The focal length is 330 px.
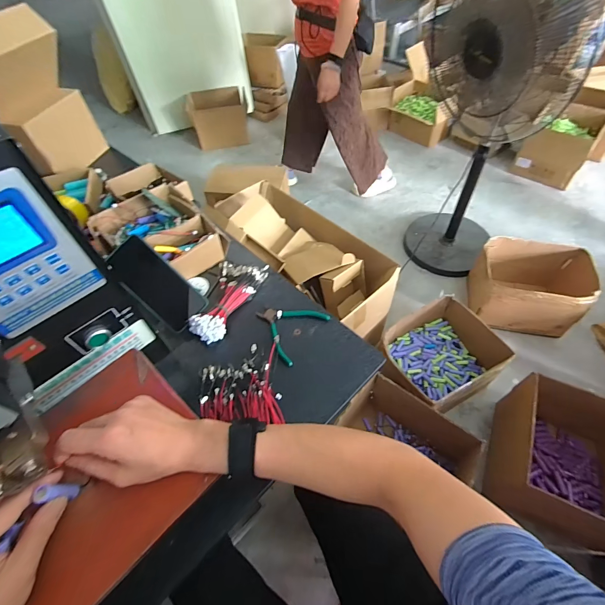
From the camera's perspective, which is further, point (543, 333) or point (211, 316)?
point (543, 333)

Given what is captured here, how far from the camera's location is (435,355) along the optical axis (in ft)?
4.12

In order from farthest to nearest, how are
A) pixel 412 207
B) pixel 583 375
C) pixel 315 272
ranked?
pixel 412 207 → pixel 583 375 → pixel 315 272

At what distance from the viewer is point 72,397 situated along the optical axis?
1.332 ft

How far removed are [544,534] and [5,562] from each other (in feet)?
3.96

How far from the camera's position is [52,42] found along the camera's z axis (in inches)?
34.47

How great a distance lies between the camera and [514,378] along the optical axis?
4.469ft

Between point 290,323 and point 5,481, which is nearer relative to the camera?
point 5,481

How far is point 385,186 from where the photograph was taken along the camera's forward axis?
2140 millimetres

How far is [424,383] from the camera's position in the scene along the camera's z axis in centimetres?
122.8

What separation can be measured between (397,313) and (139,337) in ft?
3.65

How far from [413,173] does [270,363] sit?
2.37 meters

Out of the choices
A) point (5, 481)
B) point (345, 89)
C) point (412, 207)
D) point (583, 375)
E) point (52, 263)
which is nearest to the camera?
point (5, 481)

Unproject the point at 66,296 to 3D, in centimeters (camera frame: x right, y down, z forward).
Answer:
(-26.3, -0.7, 36.8)

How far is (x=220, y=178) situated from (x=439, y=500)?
5.244 ft

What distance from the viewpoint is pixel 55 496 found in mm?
303

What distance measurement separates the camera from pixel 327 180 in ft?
7.86

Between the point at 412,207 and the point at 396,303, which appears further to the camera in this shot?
the point at 412,207

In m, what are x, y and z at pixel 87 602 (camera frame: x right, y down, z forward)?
(-0.188, 0.263, 0.289)

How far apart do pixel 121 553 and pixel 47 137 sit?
1050 millimetres

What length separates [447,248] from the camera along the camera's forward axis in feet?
6.02

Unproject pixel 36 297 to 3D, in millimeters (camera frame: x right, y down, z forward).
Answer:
(-279, -5, 347)

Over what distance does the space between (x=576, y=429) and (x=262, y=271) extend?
4.147 feet
